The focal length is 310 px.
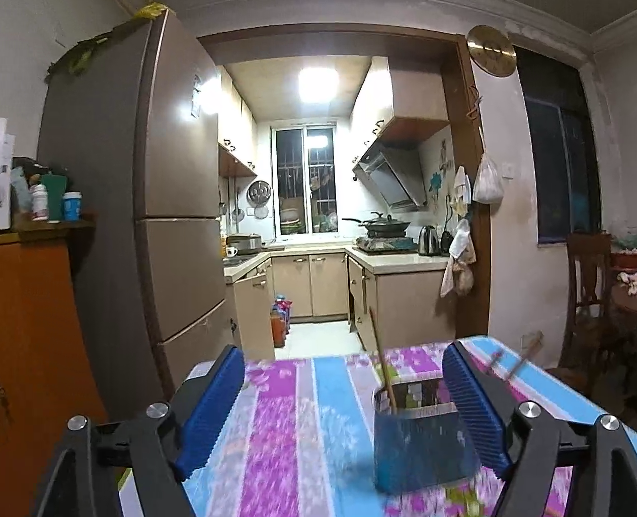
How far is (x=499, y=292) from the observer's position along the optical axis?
4.774 ft

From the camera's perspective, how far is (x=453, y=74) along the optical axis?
4.742 ft

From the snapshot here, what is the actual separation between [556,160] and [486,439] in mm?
2149

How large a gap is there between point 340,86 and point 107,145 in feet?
7.820

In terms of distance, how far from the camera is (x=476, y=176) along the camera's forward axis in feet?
4.652

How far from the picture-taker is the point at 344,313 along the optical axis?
3.238 meters

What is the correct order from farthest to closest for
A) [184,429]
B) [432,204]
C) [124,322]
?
[432,204], [124,322], [184,429]

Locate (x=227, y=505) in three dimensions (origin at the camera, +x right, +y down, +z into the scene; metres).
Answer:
(-0.121, 0.306, 0.282)

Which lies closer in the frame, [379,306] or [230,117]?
[379,306]

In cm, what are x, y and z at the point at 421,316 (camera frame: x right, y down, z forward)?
(61.6, 34.8, 176.4)

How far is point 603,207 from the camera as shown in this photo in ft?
5.046

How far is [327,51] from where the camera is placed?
152.0 centimetres

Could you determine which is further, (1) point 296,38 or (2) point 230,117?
(2) point 230,117

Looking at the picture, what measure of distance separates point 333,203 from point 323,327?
151.7cm

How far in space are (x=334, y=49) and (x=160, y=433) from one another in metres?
1.902

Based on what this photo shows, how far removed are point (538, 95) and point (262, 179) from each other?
2923 mm

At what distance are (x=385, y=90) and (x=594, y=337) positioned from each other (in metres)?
2.028

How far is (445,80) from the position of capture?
1556 millimetres

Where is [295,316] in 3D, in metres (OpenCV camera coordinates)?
(-0.253, 0.616, 3.271)

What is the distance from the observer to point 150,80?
702 millimetres

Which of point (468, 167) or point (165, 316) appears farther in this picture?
point (468, 167)

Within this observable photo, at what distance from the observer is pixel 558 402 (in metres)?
0.387

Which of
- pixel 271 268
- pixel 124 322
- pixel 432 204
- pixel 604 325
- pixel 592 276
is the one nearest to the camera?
pixel 124 322
